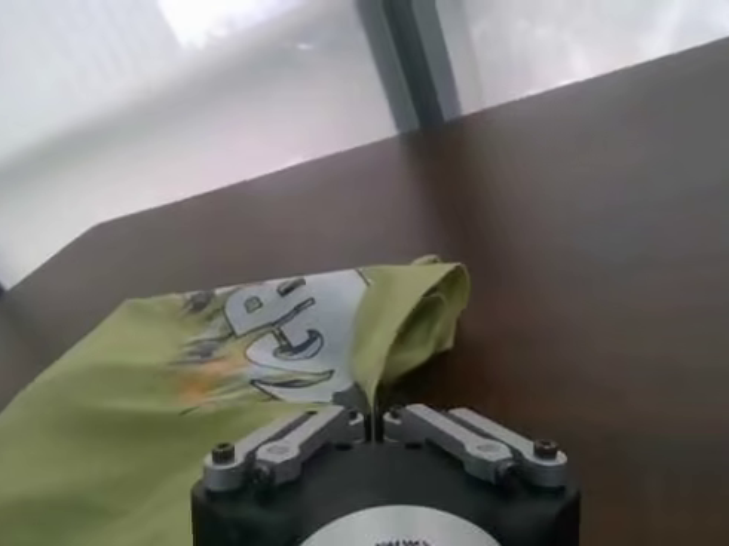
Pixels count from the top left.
The spot at pixel (155, 134) lies at roughly 33.8 in from the camera.
The image puts the spot at pixel (689, 172) at a depth of 12.3 in.
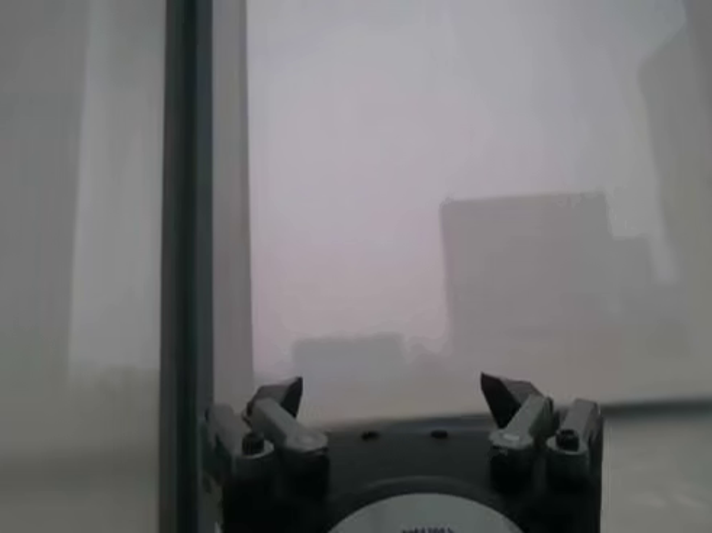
The spot at pixel (492, 345) lies at roughly 34.7 in from the camera.
The image puts the spot at pixel (305, 100) at a depth of 39.8 in.
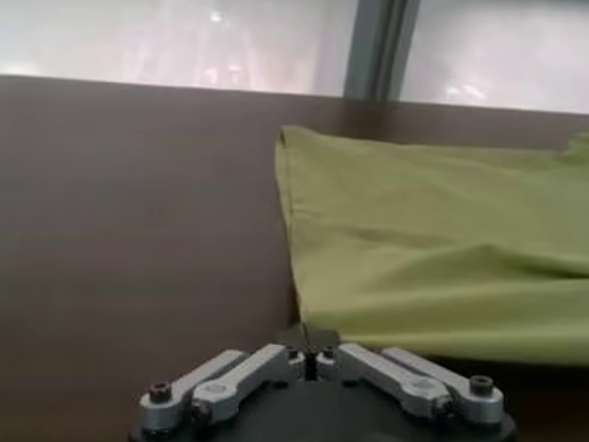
The spot at pixel (114, 13) lies at roughly 28.6 in from the camera.
The image puts the spot at pixel (426, 274) at a depth of 13.0 in.
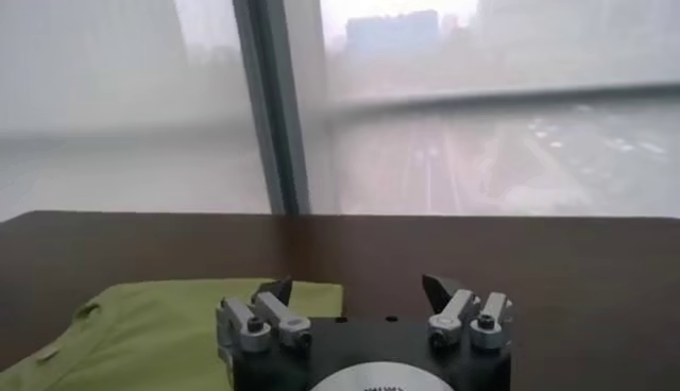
The spot at pixel (84, 152) lies at roughly 34.5 in from the camera.
The image puts the spot at pixel (71, 249) at a depth of 23.4 in.
